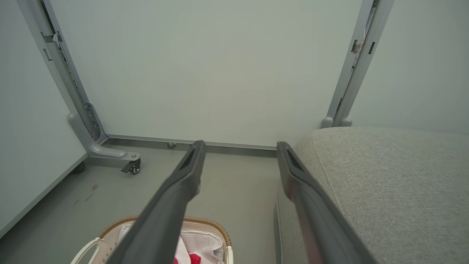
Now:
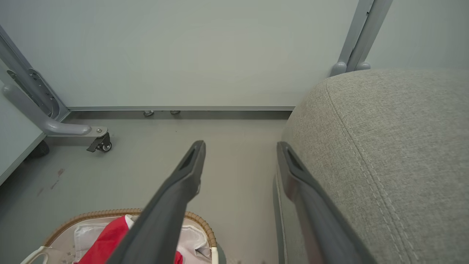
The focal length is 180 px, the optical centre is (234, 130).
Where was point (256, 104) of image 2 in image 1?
[262, 144]
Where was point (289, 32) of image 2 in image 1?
[289, 94]
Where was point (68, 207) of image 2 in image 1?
[100, 217]
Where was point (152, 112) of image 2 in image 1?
[174, 144]
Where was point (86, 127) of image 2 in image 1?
[123, 152]
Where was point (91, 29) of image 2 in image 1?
[145, 80]
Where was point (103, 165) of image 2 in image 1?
[132, 185]
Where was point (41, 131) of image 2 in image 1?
[85, 151]
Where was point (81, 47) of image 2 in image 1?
[133, 91]
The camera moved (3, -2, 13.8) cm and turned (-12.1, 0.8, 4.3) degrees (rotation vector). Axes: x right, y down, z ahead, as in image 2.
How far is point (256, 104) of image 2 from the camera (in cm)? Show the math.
In image 1: (262, 144)
Lens distortion: small
Corrected for the turn = (262, 144) rotated by (12.1, -0.8, -4.3) degrees = (259, 104)
Parallax in x = 259 - 256 = 3 px, too small to triangulate
Estimated depth ≈ 62.5 cm
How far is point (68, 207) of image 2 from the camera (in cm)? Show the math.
In image 1: (100, 217)
Lens distortion: too large to triangulate
Estimated depth ≈ 47.2 cm
